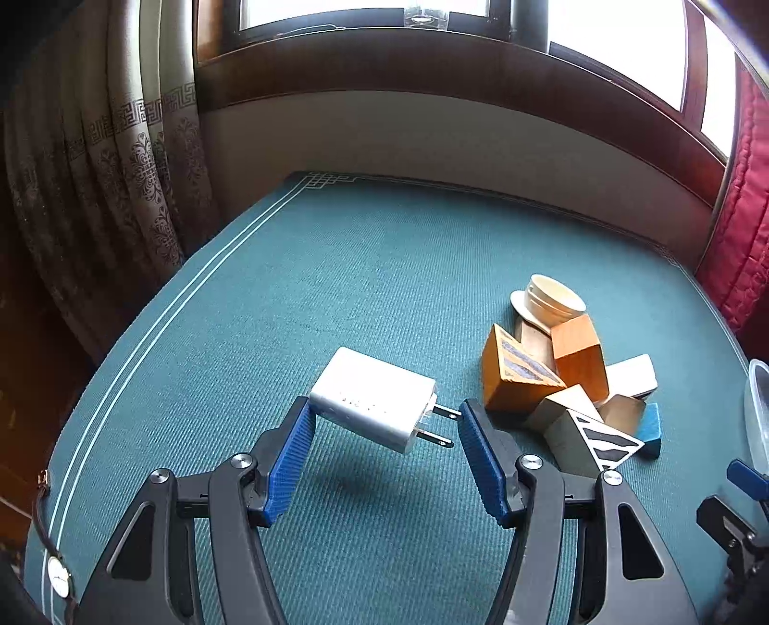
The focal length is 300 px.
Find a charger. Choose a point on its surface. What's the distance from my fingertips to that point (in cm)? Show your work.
Where the fingertips would meet: at (384, 402), depth ≈ 13.1 cm
Charger: at (378, 400), depth ≈ 10.7 cm
Forward = object depth - fingertip depth = 10.7 - 13.1 = -2.4 cm
Right of the fingertips ≈ -0.2 cm
Down from the fingertips ≈ -0.7 cm
Straight-line distance = √(forward² + right² + down²) = √((-2.4)² + (-0.2)² + (-0.7)²) = 2.5 cm
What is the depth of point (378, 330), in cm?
20.1
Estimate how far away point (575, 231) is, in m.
0.354
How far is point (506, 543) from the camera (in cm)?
10.3
